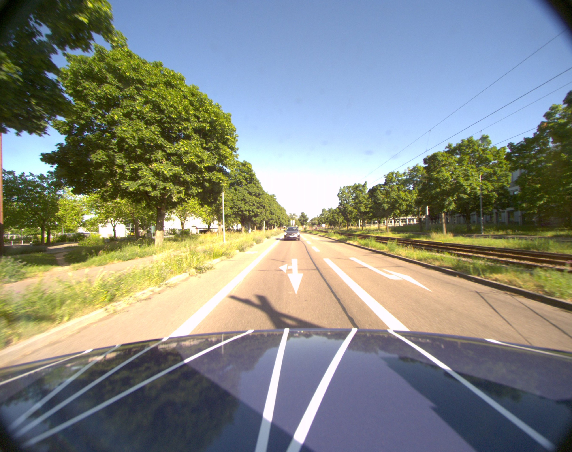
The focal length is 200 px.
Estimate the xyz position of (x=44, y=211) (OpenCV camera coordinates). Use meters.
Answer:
(-35.54, -2.41, 29.47)

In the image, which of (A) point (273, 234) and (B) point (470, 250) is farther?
(A) point (273, 234)

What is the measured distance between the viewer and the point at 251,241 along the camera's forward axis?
608 inches

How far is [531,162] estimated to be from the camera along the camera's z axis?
2154 centimetres

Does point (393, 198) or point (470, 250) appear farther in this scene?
point (393, 198)

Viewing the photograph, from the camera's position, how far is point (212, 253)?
30.2 feet

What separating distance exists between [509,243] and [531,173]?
59.2 feet

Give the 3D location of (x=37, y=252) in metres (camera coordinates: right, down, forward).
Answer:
(-21.86, 2.15, 17.62)

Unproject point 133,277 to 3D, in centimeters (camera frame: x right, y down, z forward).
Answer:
(-426, 135, 556)

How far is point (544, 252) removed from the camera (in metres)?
10.2

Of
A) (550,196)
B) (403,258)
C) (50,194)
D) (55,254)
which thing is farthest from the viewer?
(50,194)

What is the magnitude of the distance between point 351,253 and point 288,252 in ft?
12.6

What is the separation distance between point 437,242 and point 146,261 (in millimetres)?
21122

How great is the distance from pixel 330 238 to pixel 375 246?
12.0 m

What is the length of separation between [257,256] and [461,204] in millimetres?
32631

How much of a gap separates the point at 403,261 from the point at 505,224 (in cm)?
4468

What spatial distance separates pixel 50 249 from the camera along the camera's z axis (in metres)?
18.8

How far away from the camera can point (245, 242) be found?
49.7 feet

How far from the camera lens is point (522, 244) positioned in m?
11.7

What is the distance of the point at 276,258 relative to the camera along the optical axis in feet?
34.6

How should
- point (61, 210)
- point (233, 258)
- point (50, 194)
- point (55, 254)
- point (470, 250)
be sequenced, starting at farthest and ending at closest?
point (50, 194)
point (61, 210)
point (55, 254)
point (470, 250)
point (233, 258)

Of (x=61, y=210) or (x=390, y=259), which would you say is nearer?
(x=390, y=259)

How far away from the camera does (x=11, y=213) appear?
26.0 metres
